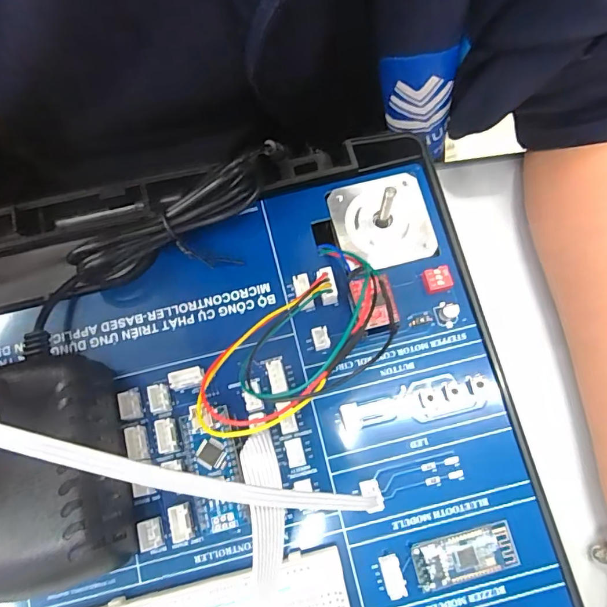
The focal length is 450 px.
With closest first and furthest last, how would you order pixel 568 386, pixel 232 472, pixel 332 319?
1. pixel 232 472
2. pixel 332 319
3. pixel 568 386

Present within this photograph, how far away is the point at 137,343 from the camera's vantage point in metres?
0.19

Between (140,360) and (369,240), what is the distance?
11.1cm

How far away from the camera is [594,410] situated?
7.49 inches

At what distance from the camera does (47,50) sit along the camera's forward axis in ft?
0.67

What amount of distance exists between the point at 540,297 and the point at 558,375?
0.04m

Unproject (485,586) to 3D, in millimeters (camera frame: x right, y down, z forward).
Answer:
(67, 105, 152)

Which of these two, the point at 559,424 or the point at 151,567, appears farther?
the point at 559,424

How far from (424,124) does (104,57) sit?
0.15 metres

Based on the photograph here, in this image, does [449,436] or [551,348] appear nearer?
[449,436]

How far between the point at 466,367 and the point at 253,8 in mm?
165

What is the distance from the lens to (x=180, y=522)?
0.533 feet

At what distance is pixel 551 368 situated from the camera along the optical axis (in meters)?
0.22

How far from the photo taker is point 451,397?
176 mm

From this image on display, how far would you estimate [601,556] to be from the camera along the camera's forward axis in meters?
0.17

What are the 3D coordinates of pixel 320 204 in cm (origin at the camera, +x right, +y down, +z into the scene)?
(0.8, -4.3, 20.8)

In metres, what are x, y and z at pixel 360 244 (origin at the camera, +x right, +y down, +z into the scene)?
(0.025, -0.024, 0.199)

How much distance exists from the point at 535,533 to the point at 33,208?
25.1cm

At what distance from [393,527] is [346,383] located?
5.9 cm

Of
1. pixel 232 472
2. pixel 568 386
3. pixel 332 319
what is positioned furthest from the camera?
pixel 568 386

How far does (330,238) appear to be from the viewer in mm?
202

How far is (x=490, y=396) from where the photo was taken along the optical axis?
175 mm

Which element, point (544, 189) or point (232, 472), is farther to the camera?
point (544, 189)
